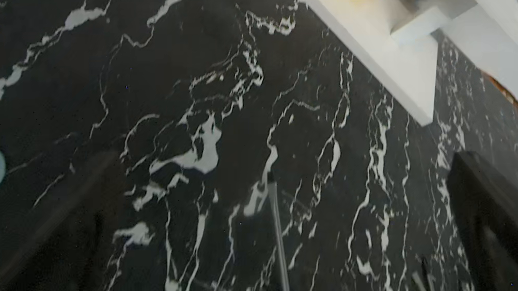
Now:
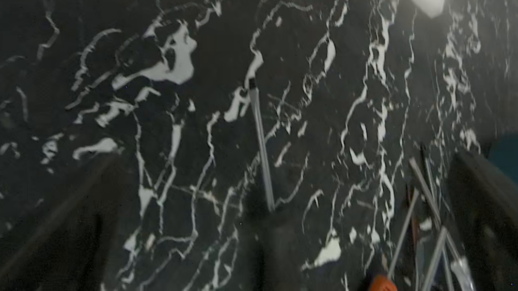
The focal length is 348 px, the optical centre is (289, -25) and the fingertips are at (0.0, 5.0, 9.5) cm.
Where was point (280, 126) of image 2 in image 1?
[292, 225]
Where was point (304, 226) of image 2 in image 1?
out of view
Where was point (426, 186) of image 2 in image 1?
out of view
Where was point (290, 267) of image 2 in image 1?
out of view
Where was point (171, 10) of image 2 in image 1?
[201, 100]
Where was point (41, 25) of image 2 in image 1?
[95, 105]
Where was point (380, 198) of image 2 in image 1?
out of view
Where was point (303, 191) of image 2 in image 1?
out of view
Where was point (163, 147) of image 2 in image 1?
[189, 237]
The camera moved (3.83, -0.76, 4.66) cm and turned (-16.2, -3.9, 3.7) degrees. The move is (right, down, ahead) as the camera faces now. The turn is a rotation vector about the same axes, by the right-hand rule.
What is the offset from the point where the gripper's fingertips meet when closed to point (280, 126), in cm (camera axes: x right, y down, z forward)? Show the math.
In image 1: (292, 225)
Lens distortion: small
Without the rotation = (292, 225) rotated by (16.2, 3.9, -3.7) degrees = (325, 98)
Shift in x = 325 - 280 = 45 px
Pixels from centre = 325 - 289 = 36 px
Depth = (focal length * move right - pixels from centre * move ahead) / shift = (348 * 3.83 - 36 * 4.66) / 45 = (1332.84 - 167.76) / 45 = 1165.08 / 45 = 25.9 cm
Right of the camera: about -0.7 cm
Down from the camera: about 10.6 cm
Offset = (right, down, depth) - fingertips = (-0.7, 10.6, 25.9) - (0.0, 5.0, 9.5) = (-0.7, 5.6, 16.4) cm
Between the fingers? no
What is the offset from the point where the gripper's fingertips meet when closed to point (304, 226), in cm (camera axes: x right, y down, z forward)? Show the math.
In image 1: out of view, so can't triangulate
Depth by eye: about 23.8 cm
Right of the camera: about 1.1 cm
Down from the camera: about 16.2 cm
Offset = (right, down, depth) - fingertips = (1.1, 16.2, 23.8) - (0.0, 5.0, 9.5) = (1.1, 11.2, 14.3) cm
Between the fingers? no
